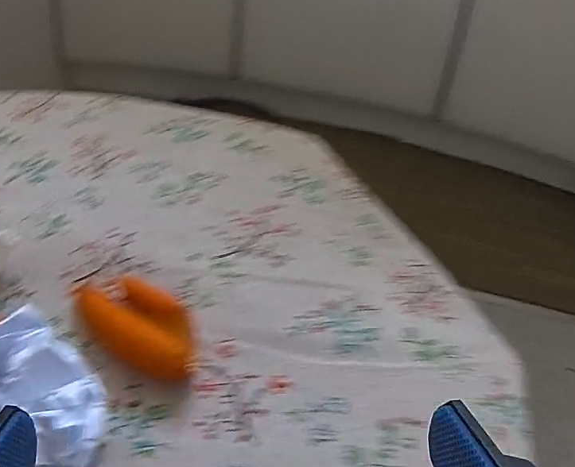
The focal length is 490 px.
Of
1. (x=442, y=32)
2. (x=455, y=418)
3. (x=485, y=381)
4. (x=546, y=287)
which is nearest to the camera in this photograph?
(x=455, y=418)

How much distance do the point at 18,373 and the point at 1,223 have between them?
163 mm

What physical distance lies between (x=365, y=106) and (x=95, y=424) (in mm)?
886

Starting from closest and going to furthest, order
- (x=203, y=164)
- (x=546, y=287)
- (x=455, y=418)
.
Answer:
1. (x=455, y=418)
2. (x=203, y=164)
3. (x=546, y=287)

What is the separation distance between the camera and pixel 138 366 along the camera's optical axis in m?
0.22

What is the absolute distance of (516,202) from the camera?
0.90 metres

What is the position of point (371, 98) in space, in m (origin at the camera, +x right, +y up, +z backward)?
(0.167, 0.263, -0.925)

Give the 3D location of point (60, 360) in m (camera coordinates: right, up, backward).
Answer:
(-0.085, -0.047, -0.166)

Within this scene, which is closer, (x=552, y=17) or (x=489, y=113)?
(x=552, y=17)

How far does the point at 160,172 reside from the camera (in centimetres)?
34.6

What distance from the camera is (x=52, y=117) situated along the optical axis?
383mm

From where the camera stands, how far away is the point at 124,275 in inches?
10.62

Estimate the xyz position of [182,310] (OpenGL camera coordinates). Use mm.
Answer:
(-53, -39, -240)

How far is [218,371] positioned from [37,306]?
0.11 metres

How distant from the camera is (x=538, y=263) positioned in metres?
0.77

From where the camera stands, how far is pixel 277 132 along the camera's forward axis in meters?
0.42

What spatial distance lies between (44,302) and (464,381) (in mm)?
241

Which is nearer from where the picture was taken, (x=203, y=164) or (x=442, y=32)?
(x=203, y=164)

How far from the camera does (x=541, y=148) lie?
35.80 inches

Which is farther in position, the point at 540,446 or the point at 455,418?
the point at 540,446

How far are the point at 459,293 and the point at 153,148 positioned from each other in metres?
0.25

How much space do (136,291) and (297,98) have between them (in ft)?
2.57

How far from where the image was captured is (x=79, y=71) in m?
0.99
